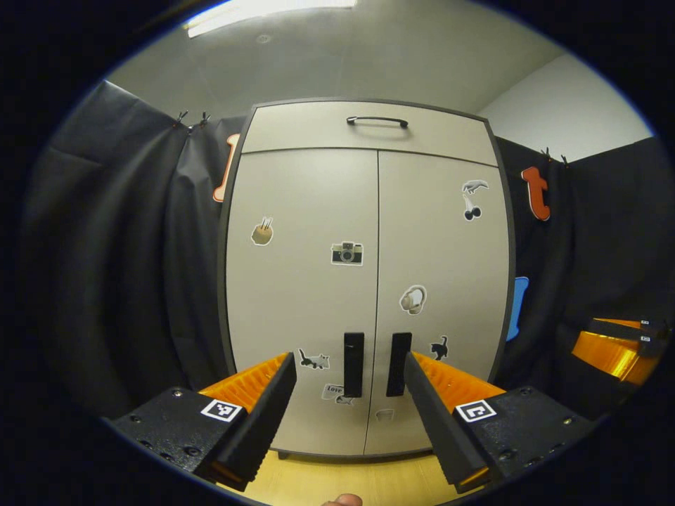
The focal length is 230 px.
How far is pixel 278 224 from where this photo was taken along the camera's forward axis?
33.4 cm

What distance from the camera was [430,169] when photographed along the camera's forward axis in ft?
1.066

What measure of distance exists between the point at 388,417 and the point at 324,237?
15.89 inches

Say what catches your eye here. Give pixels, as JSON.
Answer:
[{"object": "yellow floor", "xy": [352, 482]}]

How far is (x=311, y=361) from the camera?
32.5cm

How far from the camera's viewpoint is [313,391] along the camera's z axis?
325mm

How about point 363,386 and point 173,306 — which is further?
point 173,306

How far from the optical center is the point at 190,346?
0.630m

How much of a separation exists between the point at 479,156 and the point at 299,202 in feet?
1.123

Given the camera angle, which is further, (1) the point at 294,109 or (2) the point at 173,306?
(2) the point at 173,306

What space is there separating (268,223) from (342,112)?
26.3 centimetres

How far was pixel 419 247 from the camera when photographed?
1.059 feet

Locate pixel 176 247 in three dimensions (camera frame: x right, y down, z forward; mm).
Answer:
(-570, -28, 644)

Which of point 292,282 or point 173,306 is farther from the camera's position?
point 173,306

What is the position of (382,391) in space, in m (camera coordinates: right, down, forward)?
(0.075, 0.275, 0.318)

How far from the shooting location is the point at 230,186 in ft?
1.113

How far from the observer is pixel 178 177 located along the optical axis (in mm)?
645

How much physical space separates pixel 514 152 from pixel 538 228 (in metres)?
0.343
